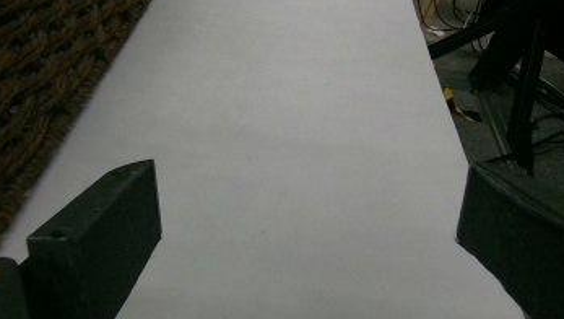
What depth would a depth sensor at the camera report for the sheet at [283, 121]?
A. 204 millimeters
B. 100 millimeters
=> A
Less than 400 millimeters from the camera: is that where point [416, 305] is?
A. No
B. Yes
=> B
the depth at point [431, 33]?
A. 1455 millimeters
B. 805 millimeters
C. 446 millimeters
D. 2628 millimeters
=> A
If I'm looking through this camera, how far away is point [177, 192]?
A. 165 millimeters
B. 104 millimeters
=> A
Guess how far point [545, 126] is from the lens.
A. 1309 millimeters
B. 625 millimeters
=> A
